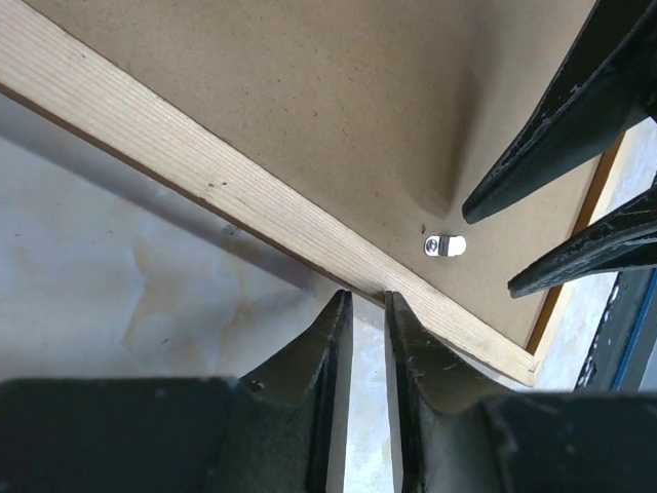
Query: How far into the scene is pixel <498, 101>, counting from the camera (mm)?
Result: 175
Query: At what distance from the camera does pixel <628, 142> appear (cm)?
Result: 26
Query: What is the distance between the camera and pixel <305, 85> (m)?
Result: 0.12
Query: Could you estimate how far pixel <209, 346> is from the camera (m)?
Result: 0.14
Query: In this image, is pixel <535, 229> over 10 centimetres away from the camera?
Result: yep
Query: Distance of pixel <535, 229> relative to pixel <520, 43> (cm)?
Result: 9
